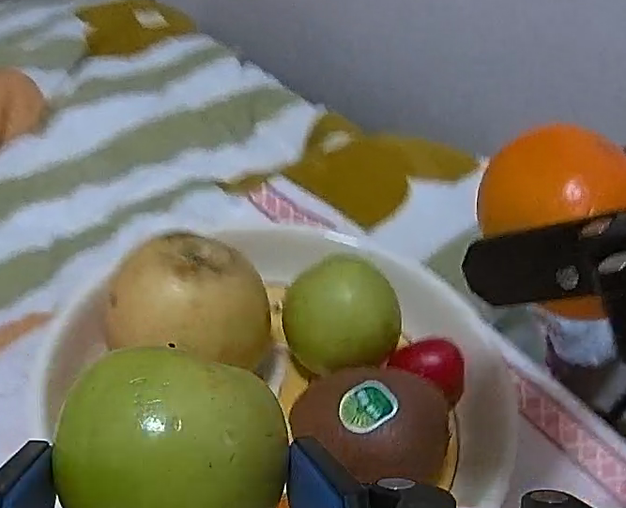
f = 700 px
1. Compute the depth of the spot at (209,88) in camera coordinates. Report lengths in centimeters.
85.8
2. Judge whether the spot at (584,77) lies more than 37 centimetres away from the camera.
yes
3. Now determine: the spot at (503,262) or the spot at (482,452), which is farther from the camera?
spot at (482,452)
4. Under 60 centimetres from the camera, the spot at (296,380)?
yes
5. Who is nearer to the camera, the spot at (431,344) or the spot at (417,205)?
spot at (431,344)
